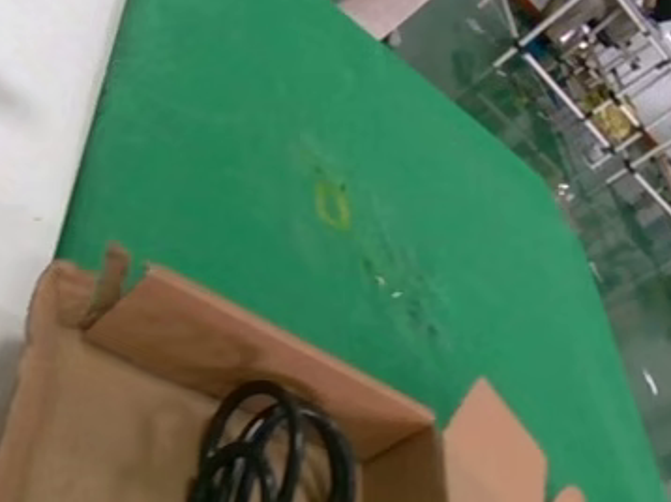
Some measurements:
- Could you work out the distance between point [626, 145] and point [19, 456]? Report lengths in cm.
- I get 456.4 centimeters.
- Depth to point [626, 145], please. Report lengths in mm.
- The depth is 4369 millimeters.
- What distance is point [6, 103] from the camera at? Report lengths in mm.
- It's 364 millimeters away.
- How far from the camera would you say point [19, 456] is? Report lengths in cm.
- Close to 24.2 centimeters.
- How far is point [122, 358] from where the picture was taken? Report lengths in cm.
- Point [122, 358] sits about 31.6 centimeters away.
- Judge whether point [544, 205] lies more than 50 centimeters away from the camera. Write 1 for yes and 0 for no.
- 1
